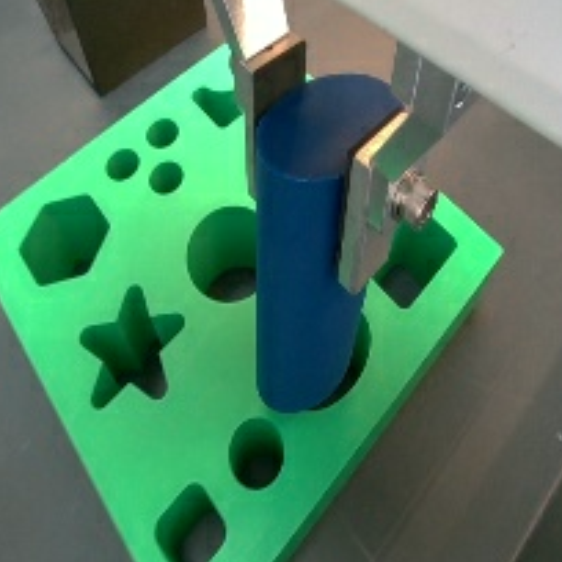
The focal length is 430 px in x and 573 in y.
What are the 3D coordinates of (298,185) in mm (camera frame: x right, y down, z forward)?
(5, -19, 118)

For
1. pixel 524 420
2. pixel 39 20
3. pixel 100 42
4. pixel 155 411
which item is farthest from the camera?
pixel 39 20

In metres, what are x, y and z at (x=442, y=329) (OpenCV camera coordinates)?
(0.087, 0.020, 0.232)

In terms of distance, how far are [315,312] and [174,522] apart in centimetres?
12.0

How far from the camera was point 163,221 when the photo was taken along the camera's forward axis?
266 millimetres

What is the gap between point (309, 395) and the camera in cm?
18.2

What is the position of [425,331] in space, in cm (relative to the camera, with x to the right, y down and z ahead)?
(7.8, 2.1, 23.2)

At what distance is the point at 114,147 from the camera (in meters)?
0.29

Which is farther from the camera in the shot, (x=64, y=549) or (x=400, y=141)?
(x=64, y=549)

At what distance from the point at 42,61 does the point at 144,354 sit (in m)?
0.27

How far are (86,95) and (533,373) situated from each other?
1.300 feet

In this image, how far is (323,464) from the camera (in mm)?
203

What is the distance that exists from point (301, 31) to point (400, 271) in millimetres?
223

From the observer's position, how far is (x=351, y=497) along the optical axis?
24.3cm

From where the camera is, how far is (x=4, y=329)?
29.4 centimetres

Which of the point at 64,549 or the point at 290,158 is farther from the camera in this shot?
the point at 64,549

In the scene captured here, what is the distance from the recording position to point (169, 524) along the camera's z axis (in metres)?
0.21

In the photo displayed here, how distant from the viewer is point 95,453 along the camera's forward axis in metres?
0.21

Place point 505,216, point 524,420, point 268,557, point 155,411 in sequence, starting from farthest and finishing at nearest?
point 505,216 → point 524,420 → point 155,411 → point 268,557

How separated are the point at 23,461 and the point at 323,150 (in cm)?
23.9

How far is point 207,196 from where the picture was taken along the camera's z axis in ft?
0.90

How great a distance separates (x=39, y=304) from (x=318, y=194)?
0.633 feet

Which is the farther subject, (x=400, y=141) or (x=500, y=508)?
(x=500, y=508)
